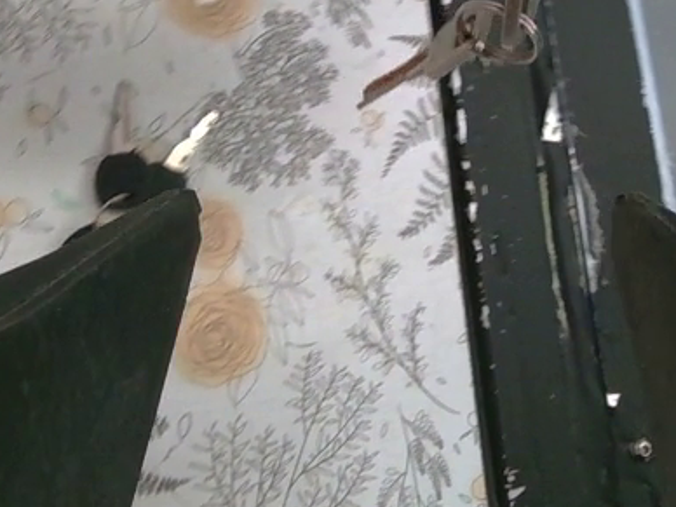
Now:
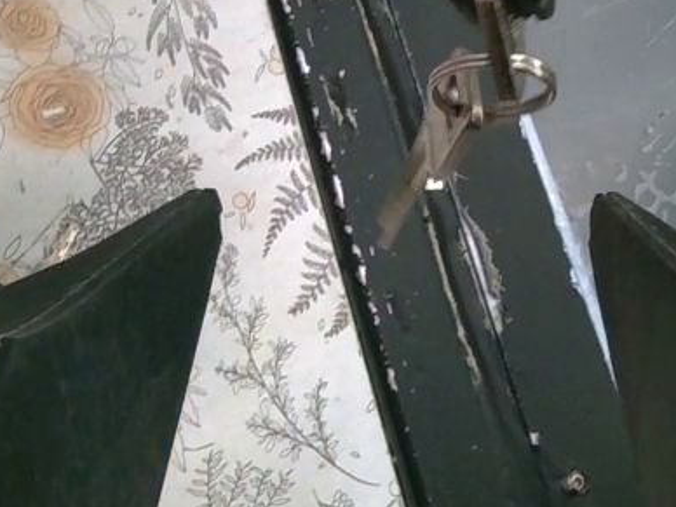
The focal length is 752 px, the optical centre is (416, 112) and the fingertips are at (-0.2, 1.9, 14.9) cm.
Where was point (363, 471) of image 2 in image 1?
[446, 397]
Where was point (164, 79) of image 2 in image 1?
out of view
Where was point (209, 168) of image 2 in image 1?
[344, 81]
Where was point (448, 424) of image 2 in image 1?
[531, 369]
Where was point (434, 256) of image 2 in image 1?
[541, 207]
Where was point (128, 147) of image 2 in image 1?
[271, 47]
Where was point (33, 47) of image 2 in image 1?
out of view
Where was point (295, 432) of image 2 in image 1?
[389, 349]
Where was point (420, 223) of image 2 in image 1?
[533, 172]
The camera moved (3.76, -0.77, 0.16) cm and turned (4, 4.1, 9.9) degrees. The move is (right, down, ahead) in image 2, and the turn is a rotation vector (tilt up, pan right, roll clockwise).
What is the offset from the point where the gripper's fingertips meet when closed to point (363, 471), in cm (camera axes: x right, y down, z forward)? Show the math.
Same point in image 1: (446, 397)
Lens distortion: small
With the camera's turn undone = (446, 397) rotated by (-4, -4.1, -9.9) degrees = (447, 453)
Parallax in x = 447 − 363 = 84 px
Pixels from centre = 447 − 416 = 31 px
Depth = (focal length × move right − pixels from centre × move ahead) ÷ parallax = (752 × 3.76 − 31 × 0.16) ÷ 84 = (2827.52 − 4.96) ÷ 84 = 2822.56 ÷ 84 = 33.6 cm
Right of the camera = (x − centre x) × depth ÷ focal length = (363 − 416) × 33.6 ÷ 752 = -2.4 cm
Down from the camera = (y − centre y) × depth ÷ focal length = (471 − 112) × 33.6 ÷ 752 = 16.0 cm
From the fingertips = (right, down, depth) − fingertips = (-2.4, 16.0, 33.6) − (-0.2, 1.9, 14.9) = (-2.2, 14.1, 18.7) cm
Between the fingers? no
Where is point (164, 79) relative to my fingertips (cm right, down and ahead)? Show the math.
Same point in image 1: out of view, so can't triangulate
Estimated depth ≈ 35.5 cm
Right of the camera = (x − centre x) × depth ÷ focal length = (164 − 416) × 35.5 ÷ 752 = -11.9 cm
Down from the camera = (y − centre y) × depth ÷ focal length = (79 − 112) × 35.5 ÷ 752 = -1.6 cm
From the fingertips = (right, down, depth) − fingertips = (-11.9, -1.6, 35.5) − (-0.2, 1.9, 14.9) = (-11.7, -3.5, 20.6) cm
Between the fingers? no
